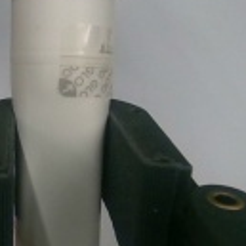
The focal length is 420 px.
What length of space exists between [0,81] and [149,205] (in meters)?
0.202

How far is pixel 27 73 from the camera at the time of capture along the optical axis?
0.089 meters

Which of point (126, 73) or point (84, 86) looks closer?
point (84, 86)

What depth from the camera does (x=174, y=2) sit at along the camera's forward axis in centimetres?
35.6

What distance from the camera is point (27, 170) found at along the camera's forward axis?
0.089 metres

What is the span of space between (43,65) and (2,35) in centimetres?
21.0

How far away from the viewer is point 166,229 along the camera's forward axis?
0.263ft

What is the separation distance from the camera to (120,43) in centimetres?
31.2

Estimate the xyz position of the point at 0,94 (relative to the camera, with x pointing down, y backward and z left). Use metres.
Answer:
(-0.018, -0.253, 0.076)

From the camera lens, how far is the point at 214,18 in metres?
0.360

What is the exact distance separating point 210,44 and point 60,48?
0.877 feet

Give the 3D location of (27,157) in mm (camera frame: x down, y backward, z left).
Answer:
(8, -89, 21)

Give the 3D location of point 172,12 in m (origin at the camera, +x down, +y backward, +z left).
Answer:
(-0.089, -0.349, -0.038)

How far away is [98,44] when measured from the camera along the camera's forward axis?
0.297 ft

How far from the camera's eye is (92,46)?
0.294 feet

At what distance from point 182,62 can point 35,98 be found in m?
0.242

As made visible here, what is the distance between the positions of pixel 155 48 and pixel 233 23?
8.1 centimetres

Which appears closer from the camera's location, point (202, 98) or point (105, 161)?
point (105, 161)

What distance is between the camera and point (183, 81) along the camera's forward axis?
1.013 ft
